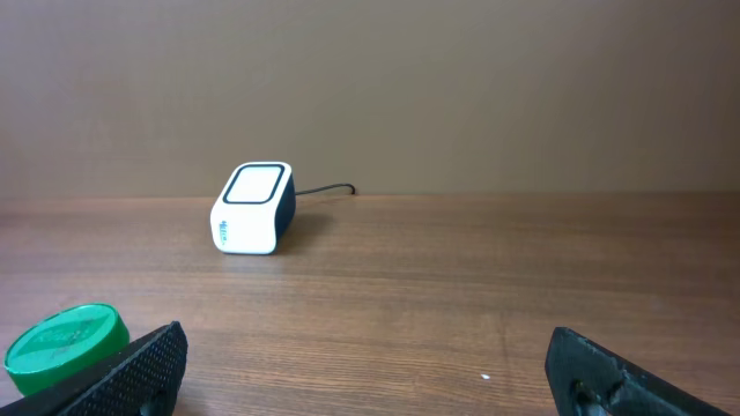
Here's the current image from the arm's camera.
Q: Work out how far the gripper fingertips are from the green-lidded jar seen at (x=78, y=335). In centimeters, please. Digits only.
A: 25.7
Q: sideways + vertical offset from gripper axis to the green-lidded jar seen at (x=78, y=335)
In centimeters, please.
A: 19.7 left, 11.3 down
